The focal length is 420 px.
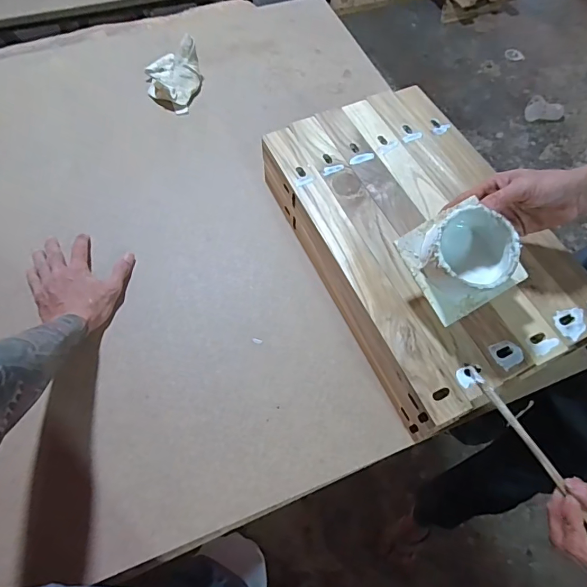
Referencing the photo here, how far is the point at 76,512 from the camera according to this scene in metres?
0.46

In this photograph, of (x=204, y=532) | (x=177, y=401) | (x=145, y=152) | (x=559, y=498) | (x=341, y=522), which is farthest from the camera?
(x=341, y=522)

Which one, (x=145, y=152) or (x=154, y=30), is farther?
(x=154, y=30)

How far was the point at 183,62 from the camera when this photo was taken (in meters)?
0.75

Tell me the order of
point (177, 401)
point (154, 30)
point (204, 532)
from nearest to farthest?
point (204, 532) → point (177, 401) → point (154, 30)

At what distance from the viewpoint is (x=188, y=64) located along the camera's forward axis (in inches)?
29.69

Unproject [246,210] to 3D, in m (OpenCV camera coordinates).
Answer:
(-0.074, -0.130, 0.657)

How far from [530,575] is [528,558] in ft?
0.14

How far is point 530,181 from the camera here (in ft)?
1.43

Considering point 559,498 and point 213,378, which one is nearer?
point 559,498

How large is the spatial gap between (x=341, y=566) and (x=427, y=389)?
1029 mm

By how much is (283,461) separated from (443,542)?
3.342 feet

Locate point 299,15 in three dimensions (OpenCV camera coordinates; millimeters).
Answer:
(13, -586, 880)

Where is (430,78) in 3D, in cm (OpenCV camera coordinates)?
(70.9, -111.3, 215.6)

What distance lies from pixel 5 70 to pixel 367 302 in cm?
87.0

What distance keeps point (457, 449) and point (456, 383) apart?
1049 mm

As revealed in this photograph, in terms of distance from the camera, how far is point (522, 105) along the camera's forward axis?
2020 mm

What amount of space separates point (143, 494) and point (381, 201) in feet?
1.51

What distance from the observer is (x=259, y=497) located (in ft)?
1.55

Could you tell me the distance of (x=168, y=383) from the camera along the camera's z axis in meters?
0.53

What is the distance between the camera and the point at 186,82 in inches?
29.84

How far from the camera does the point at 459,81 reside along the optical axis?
83.56 inches

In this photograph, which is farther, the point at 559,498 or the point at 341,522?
the point at 341,522
